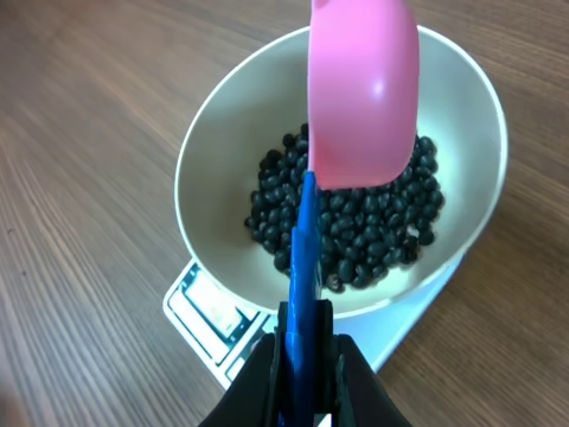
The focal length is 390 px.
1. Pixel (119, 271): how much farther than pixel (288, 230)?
Roughly 115 mm.
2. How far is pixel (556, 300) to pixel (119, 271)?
Looks like 331 mm.
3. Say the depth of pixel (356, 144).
Around 121 mm.
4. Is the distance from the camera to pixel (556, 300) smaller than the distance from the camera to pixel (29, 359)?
Yes.
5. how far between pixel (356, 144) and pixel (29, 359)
Estimated: 366 mm.
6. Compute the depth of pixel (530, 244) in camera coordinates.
229 mm or so.
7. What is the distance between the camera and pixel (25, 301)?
376 mm from the camera.
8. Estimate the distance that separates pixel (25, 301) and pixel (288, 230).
It's about 295 mm.
